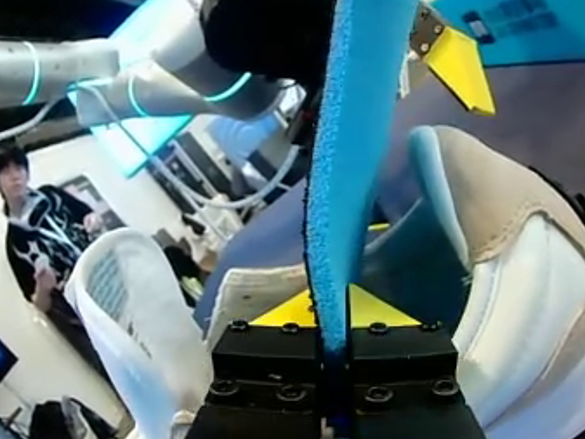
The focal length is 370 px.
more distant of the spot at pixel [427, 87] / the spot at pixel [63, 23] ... spot at pixel [63, 23]
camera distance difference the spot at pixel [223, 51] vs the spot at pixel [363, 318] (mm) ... 103
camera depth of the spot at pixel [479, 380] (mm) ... 81
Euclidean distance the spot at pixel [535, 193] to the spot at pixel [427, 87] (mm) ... 670
